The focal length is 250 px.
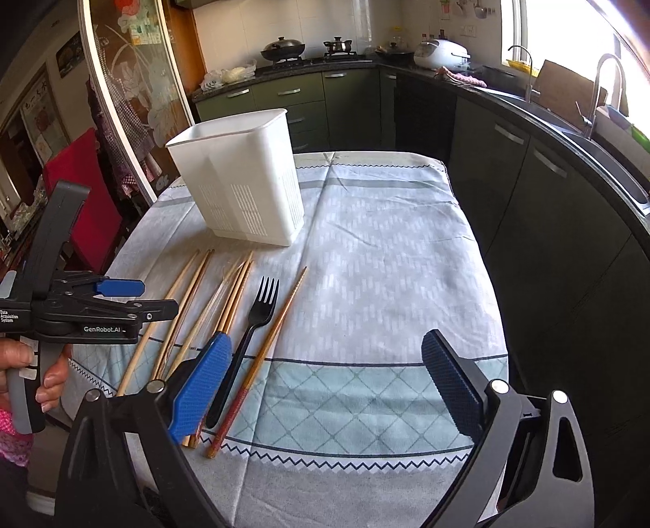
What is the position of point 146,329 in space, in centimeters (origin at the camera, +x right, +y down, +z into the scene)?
(-22.7, 7.9, 25.7)

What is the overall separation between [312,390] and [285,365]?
0.114ft

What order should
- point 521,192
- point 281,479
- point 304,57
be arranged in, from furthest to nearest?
point 304,57, point 521,192, point 281,479

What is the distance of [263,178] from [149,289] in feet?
0.780

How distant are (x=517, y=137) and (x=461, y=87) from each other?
1.102 feet

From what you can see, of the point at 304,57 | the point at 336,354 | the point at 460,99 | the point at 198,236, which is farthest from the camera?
the point at 304,57

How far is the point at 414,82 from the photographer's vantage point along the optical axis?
94.8 cm

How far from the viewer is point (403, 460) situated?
0.495 feet

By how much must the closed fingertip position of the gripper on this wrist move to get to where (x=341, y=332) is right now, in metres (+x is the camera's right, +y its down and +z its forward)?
(0.017, 0.025, 0.104)

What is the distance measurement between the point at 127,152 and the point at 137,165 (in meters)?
0.085

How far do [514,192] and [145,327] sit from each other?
0.972 meters

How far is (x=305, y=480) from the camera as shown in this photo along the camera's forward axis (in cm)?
14.9

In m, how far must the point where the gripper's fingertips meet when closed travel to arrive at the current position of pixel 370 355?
0.105

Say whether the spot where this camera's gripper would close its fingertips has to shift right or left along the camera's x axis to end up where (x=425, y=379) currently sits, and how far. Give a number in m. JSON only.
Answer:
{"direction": "right", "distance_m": 0.090}

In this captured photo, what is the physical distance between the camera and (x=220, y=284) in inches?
11.28

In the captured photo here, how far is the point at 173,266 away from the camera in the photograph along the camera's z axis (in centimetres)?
32.1

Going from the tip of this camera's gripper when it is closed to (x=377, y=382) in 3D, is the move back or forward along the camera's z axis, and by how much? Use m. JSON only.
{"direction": "forward", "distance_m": 0.069}

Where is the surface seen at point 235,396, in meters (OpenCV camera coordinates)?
(-0.081, 0.120, 0.202)

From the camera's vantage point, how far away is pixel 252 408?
0.637 feet

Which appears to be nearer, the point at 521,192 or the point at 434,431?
the point at 434,431

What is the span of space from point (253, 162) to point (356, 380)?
222 millimetres

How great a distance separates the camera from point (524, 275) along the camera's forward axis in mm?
641

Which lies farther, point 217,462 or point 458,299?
point 458,299

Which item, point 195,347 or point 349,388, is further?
point 195,347

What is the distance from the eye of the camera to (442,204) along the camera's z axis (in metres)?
0.329

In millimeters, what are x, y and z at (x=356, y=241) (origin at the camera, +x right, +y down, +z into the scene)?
(41, -33, 305)

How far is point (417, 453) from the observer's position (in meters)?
0.153
